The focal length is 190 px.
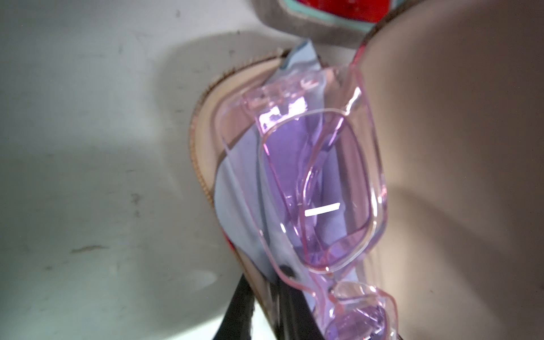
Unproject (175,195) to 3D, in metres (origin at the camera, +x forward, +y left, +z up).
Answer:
(0.076, 0.038, -0.010)

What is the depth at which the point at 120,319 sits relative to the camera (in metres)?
0.080

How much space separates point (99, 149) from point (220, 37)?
0.179 feet

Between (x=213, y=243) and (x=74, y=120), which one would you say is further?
(x=213, y=243)

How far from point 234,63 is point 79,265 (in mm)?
91

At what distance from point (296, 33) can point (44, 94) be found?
8.4 centimetres

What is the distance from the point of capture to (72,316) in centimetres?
7.4

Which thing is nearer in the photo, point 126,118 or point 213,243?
point 126,118

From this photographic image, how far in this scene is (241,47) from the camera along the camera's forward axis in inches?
2.74

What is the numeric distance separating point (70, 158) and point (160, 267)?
0.050 m

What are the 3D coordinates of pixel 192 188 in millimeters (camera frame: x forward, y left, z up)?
(78, 32, -8)

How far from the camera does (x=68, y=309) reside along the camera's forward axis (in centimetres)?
7.3

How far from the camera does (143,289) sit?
0.265 feet

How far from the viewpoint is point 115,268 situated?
0.075 meters

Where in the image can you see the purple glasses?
[318, 189]

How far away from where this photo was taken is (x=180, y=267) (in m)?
0.084

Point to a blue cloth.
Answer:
[235,206]

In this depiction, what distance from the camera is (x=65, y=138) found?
0.061m
